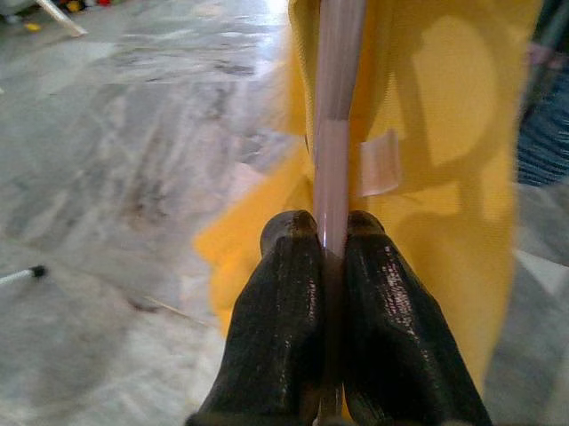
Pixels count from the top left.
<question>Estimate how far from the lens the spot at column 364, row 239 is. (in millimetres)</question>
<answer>75 mm</answer>
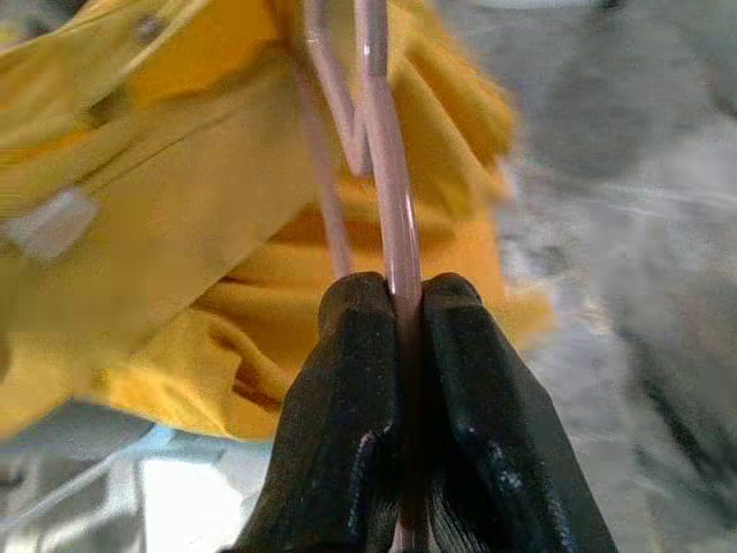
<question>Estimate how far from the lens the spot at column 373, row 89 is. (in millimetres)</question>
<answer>91 mm</answer>
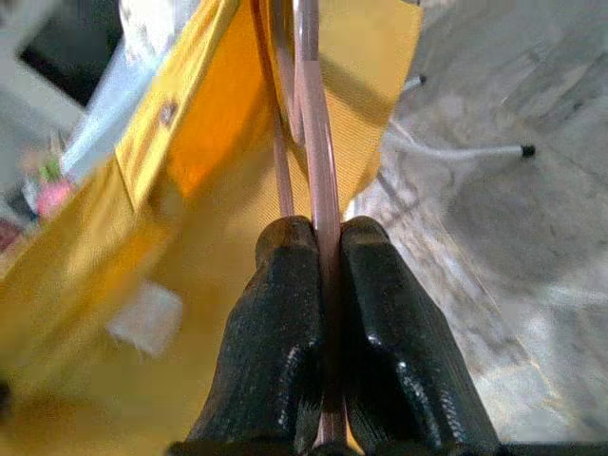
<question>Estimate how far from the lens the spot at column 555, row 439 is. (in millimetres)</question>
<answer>628 mm</answer>
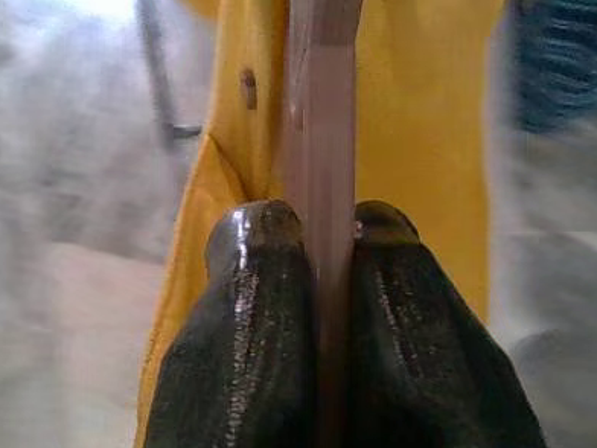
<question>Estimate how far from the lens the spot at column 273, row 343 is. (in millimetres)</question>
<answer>64 mm</answer>
